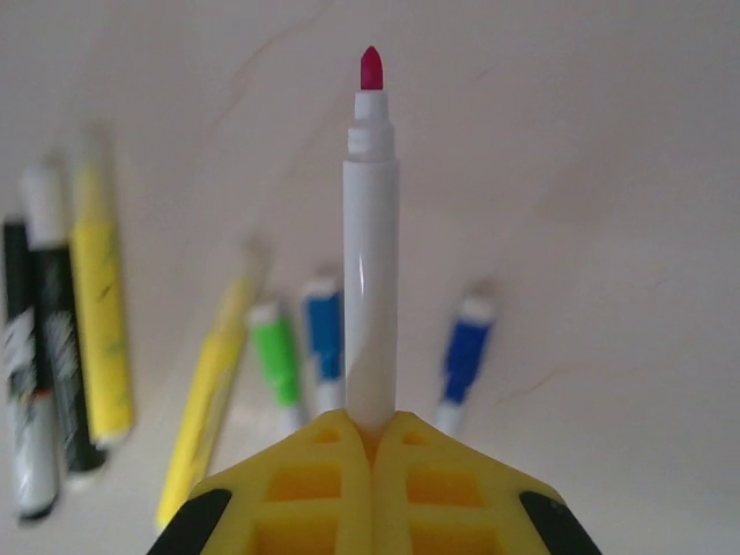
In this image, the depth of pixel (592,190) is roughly 0.158 m.
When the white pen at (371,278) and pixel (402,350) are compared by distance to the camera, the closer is the white pen at (371,278).
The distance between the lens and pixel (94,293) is 0.191 m.
